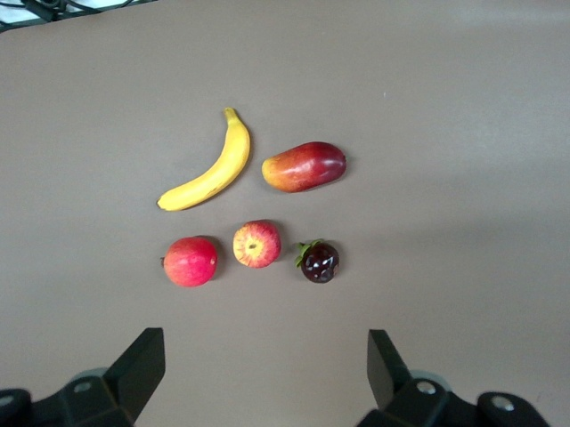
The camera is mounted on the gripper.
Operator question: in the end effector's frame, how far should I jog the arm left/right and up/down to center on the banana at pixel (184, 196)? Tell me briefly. Go 148 millimeters to the left and 62 millimeters up.
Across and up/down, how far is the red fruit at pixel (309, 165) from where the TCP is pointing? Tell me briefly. About 40 millimeters to the right and 107 millimeters up.
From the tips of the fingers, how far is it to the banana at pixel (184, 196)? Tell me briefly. My estimate: 404 millimeters.
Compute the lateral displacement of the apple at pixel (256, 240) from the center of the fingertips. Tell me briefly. 36 millimeters to the left, approximately.
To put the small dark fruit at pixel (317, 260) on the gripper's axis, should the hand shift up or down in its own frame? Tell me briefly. You'd move down.
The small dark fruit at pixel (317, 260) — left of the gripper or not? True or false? False
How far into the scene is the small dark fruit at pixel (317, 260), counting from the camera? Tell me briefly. 501 millimeters or so.
